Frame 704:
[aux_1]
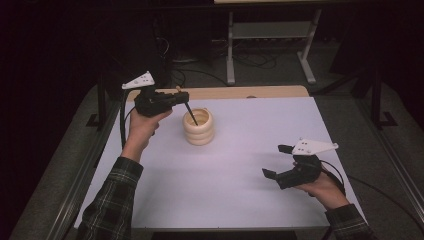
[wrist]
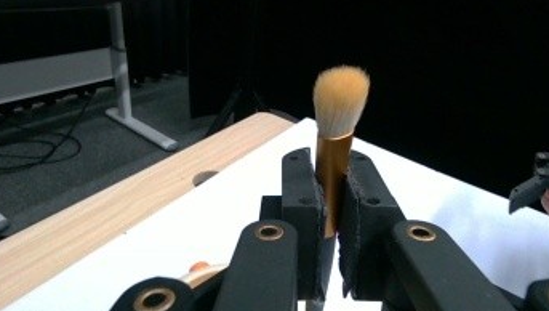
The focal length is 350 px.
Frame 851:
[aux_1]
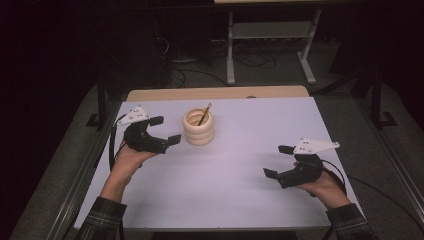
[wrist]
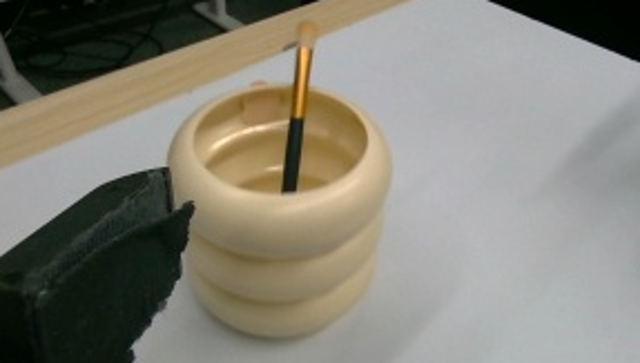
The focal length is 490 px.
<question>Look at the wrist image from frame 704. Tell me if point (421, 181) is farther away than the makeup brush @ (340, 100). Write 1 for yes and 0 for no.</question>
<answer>1</answer>
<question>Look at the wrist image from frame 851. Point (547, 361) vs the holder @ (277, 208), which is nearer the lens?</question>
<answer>The holder @ (277, 208).</answer>
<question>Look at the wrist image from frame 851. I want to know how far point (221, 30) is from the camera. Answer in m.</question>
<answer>1.878 m.</answer>
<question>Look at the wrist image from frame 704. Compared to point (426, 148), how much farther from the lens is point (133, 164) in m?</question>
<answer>0.308 m.</answer>
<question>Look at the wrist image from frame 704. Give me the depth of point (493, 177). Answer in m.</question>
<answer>1.170 m.</answer>
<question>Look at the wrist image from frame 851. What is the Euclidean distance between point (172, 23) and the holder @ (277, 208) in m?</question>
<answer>1.904 m.</answer>
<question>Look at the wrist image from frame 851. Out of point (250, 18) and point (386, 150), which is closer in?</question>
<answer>Point (386, 150).</answer>
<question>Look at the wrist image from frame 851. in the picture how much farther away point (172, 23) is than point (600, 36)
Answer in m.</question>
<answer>0.744 m.</answer>
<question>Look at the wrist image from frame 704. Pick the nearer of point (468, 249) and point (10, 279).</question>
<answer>Point (10, 279).</answer>
